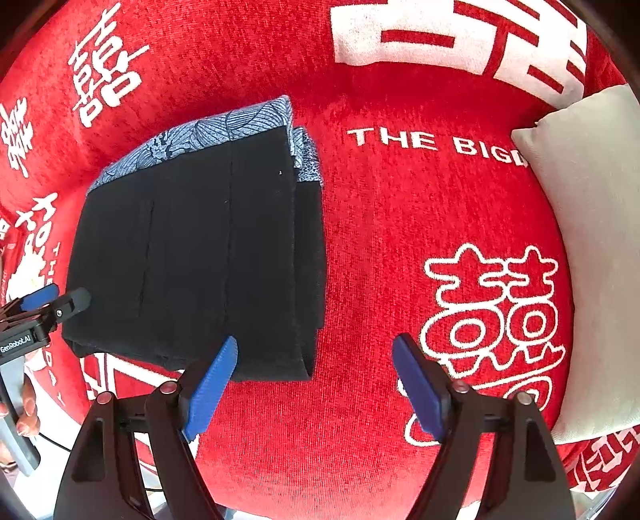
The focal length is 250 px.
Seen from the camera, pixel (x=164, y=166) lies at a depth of 21 cm.
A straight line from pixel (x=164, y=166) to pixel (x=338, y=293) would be 24 cm long.
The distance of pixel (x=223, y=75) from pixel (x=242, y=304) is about 29 cm.
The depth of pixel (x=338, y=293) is 25 cm.
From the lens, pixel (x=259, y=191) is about 19 cm away.
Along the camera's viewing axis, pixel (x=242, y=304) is 18 cm out.
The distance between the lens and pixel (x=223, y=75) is 22 cm.
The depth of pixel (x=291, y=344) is 17 cm.
